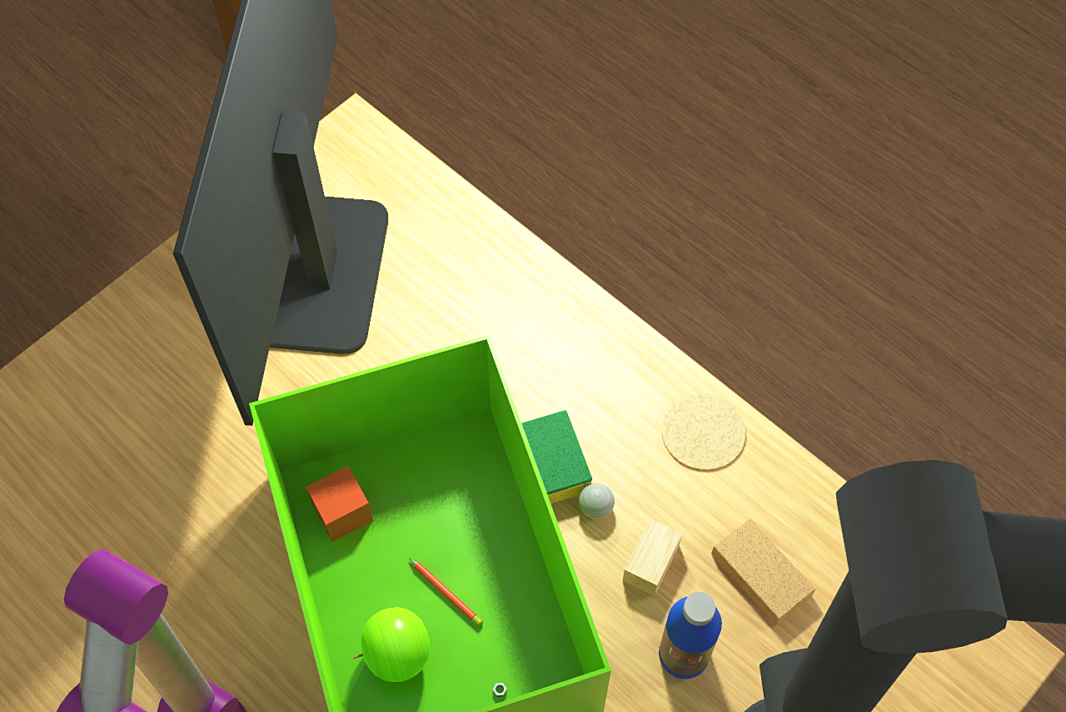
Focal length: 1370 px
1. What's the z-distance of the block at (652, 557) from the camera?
148 cm
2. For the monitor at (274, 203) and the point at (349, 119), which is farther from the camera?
the point at (349, 119)
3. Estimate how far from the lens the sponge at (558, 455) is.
153 cm
